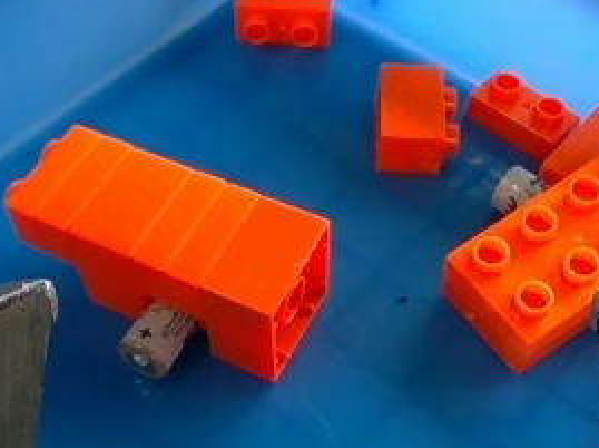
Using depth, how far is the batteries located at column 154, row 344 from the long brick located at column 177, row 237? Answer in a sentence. The estimated distance from the long brick located at column 177, row 237 to the batteries located at column 154, row 344 is 1.0 inches.
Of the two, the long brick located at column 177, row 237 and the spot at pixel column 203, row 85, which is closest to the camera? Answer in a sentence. Of the long brick located at column 177, row 237 and the spot at pixel column 203, row 85, the one in front from the camera's view is the long brick located at column 177, row 237.
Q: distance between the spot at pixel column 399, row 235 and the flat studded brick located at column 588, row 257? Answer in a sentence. In the real scene, the spot at pixel column 399, row 235 and the flat studded brick located at column 588, row 257 are separated by 2.1 inches, point to point.
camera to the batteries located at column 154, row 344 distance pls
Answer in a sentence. From the viewpoint of this photo, the batteries located at column 154, row 344 are 8.0 inches away.
